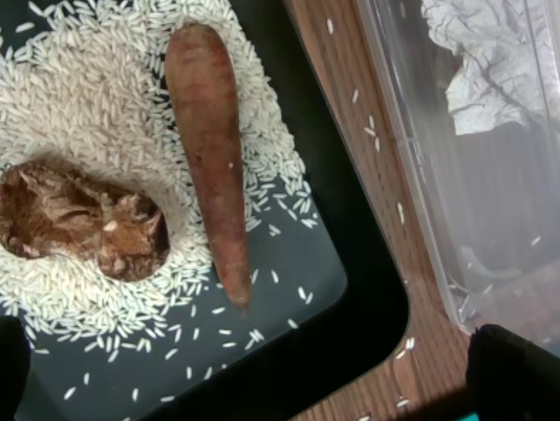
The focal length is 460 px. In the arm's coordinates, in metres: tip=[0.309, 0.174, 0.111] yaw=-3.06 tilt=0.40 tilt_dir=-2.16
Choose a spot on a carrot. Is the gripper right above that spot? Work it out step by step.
Carrot: at (199, 68)
Where the gripper would land: (181, 219)
Error right in the picture ≈ 0.004 m
Error up in the picture ≈ 0.063 m
Picture right, in the arm's axes = (cos(yaw), sin(yaw)) = (cos(-3.06), sin(-3.06)) = (-0.997, -0.082)
Picture up, in the arm's axes = (-sin(yaw), cos(yaw)) = (0.082, -0.997)
Move = error right * picture right + error up * picture up = 0.004 * (-0.997, -0.082) + 0.063 * (0.082, -0.997) = (0.001, -0.063) m
Goal = tip + move = (0.309, 0.174) + (0.001, -0.063) = (0.310, 0.111) m
Distance to move = sqrt(0.001^2 + (-0.063)^2) = 0.063 m
Lined up (within 0.02 m)? 0.063 >= 0.02, so no
